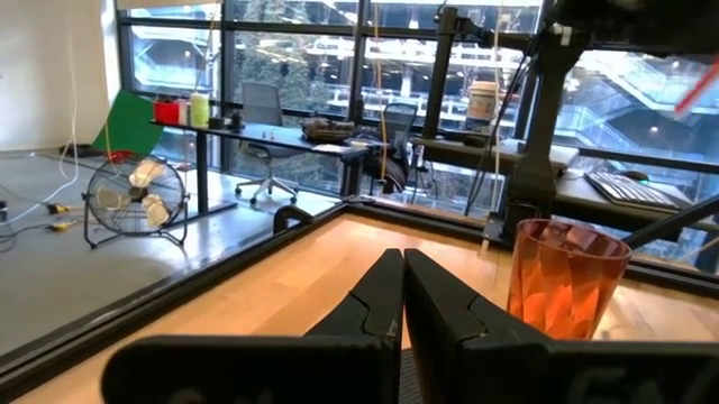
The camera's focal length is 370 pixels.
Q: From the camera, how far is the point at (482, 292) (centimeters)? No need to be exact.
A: Roughly 55 cm from the viewpoint.
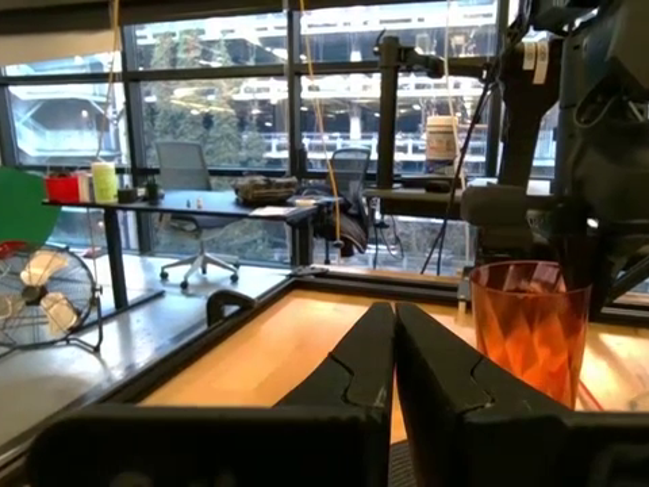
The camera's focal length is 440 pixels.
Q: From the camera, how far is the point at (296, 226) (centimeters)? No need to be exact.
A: Roughly 249 cm from the viewpoint.
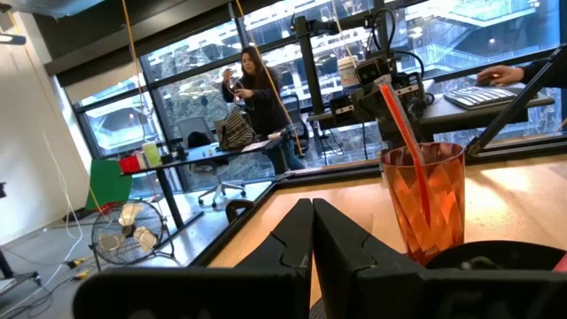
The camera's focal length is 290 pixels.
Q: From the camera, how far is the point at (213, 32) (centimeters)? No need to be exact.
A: Roughly 351 cm from the viewpoint.
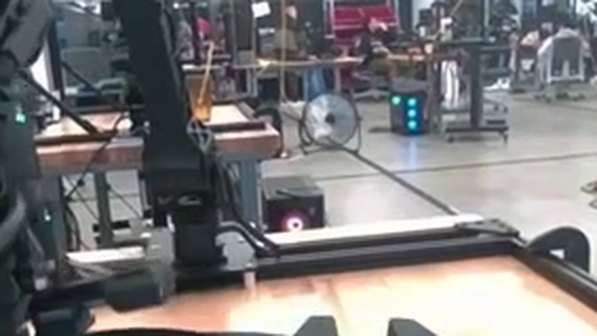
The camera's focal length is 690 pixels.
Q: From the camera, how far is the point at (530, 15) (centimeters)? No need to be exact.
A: Roughly 528 cm from the viewpoint.
